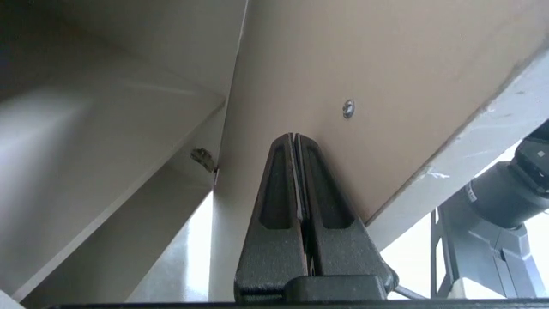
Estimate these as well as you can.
The spot at pixel <179, 264> and the spot at pixel <79, 117> differ in depth, and the closer of them is the spot at pixel <79, 117>.
Measured in 3D, the distance from the spot at pixel <23, 69> to the spot at pixel <179, 62> is 9.2 inches.
By my estimate, the spot at pixel <23, 69> is 16.9 inches from the camera.
